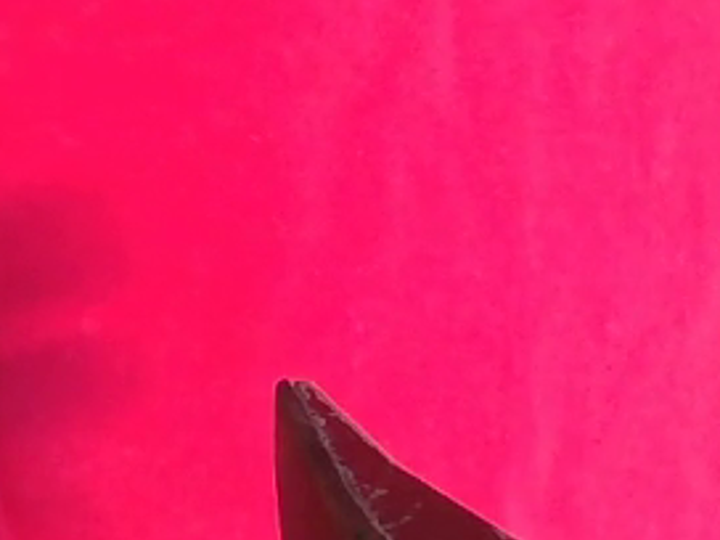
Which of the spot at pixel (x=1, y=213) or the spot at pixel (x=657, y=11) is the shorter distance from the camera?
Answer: The spot at pixel (x=1, y=213).
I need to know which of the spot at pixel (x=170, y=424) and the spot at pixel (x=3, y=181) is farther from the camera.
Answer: The spot at pixel (x=170, y=424).
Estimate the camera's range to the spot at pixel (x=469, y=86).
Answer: 22.3 cm.
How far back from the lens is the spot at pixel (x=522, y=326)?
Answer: 25.0 cm.
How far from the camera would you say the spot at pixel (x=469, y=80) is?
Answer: 22.2 cm.
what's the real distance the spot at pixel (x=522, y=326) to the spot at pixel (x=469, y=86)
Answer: 6.0 cm.
